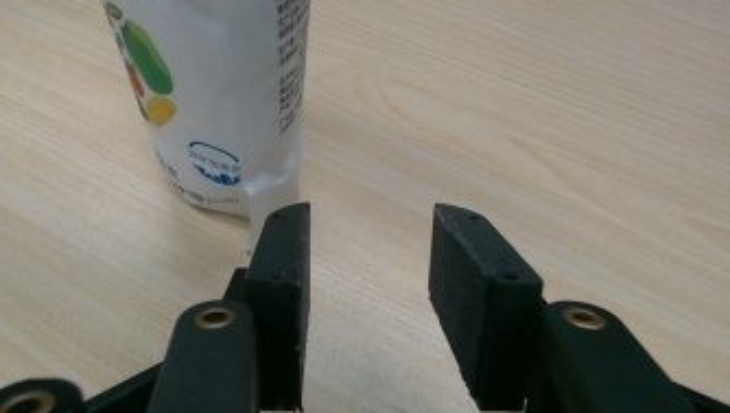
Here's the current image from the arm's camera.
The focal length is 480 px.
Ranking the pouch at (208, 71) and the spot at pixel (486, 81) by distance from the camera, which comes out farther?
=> the spot at pixel (486, 81)
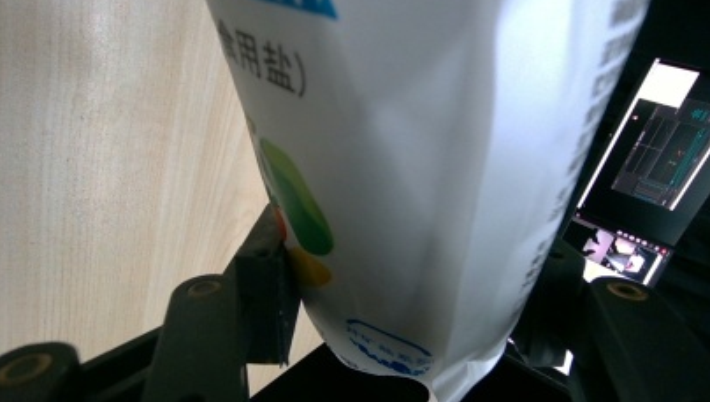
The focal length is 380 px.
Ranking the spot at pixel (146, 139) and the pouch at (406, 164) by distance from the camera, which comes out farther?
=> the spot at pixel (146, 139)
